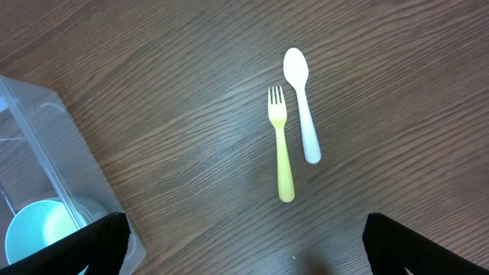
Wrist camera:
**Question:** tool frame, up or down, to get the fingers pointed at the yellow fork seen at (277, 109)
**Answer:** down

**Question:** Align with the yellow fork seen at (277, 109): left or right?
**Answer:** right

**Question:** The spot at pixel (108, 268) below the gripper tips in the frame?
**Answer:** yes

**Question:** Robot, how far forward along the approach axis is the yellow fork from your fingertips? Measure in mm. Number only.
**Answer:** 260

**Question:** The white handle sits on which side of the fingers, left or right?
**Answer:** right

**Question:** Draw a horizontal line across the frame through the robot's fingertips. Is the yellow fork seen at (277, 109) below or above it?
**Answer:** above

